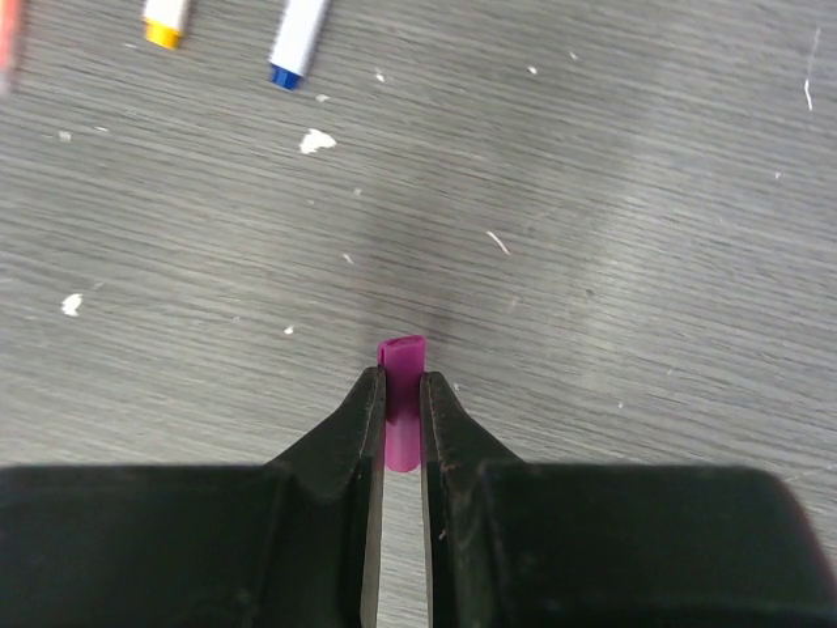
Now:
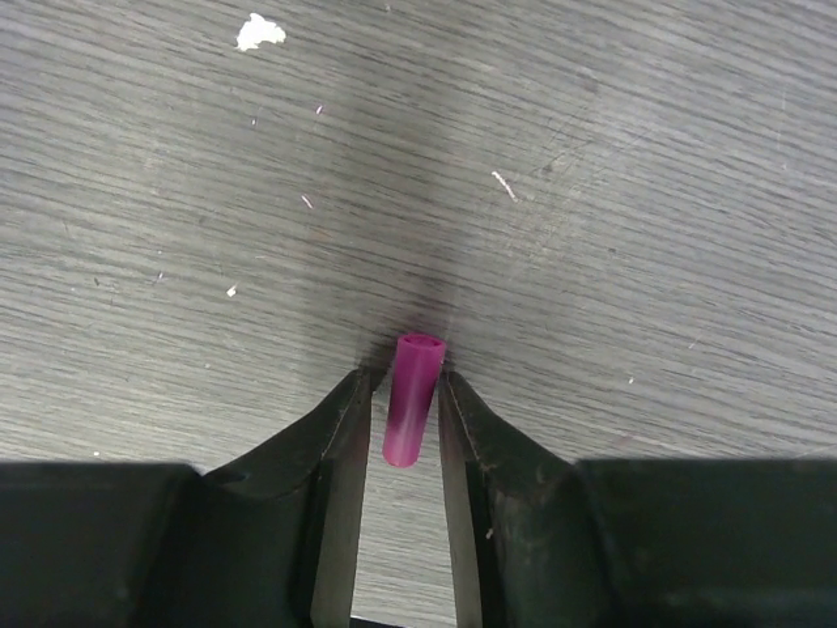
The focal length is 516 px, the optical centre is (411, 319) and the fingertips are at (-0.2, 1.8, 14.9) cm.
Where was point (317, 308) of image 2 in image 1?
[354, 343]
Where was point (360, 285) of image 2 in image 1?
[388, 324]
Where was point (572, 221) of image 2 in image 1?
[554, 268]
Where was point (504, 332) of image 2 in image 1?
[507, 362]
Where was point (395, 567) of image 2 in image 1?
[422, 590]
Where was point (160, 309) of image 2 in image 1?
[234, 345]
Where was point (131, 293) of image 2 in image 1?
[213, 333]
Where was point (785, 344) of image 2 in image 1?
[753, 370]
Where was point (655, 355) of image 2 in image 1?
[639, 381]
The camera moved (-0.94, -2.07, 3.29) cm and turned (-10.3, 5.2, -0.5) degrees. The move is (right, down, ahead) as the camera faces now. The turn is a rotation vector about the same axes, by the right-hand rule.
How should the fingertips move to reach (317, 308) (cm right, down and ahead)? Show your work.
Match in image 1: (354, 343)
Lens distortion: small
With the camera's turn undone = (354, 343) rotated by (10.3, -5.2, 0.5) degrees = (305, 249)
Parallax in y = 249 − 308 = -59 px
Pixels from centre = 249 − 319 = -70 px
Depth = (focal length × move down − pixels from centre × move ahead) ÷ parallax = (516 × (-2.07) − (-70) × 3.29) ÷ (-59) = (-1068.12 − (-230.3)) ÷ (-59) = -837.82 ÷ (-59) = 14.2 cm
Right of the camera = (x − centre x) × depth ÷ focal length = (317 − 411) × 14.2 ÷ 516 = -2.6 cm
Down from the camera = (y − centre y) × depth ÷ focal length = (308 − 319) × 14.2 ÷ 516 = -0.3 cm
Offset = (right, down, depth) − fingertips = (-2.6, -0.3, 14.2) − (-0.2, 1.8, 14.9) = (-2.4, -2.1, -0.7) cm
Would the fingertips close on that exact spot? no
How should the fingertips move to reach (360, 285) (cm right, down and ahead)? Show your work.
Match in image 1: (388, 324)
Lens distortion: small
With the camera's turn undone = (388, 324) rotated by (10.3, -5.2, 0.5) degrees = (340, 230)
Parallax in y = 230 − 285 = -55 px
Pixels from centre = 230 − 319 = -89 px
Depth = (focal length × move down − pixels from centre × move ahead) ÷ parallax = (516 × (-2.07) − (-89) × 3.29) ÷ (-55) = (-1068.12 − (-292.81)) ÷ (-55) = -775.31 ÷ (-55) = 14.1 cm
Right of the camera = (x − centre x) × depth ÷ focal length = (360 − 411) × 14.1 ÷ 516 = -1.4 cm
Down from the camera = (y − centre y) × depth ÷ focal length = (285 − 319) × 14.1 ÷ 516 = -0.9 cm
Offset = (right, down, depth) − fingertips = (-1.4, -0.9, 14.1) − (-0.2, 1.8, 14.9) = (-1.2, -2.7, -0.8) cm
Would the fingertips close on that exact spot? no
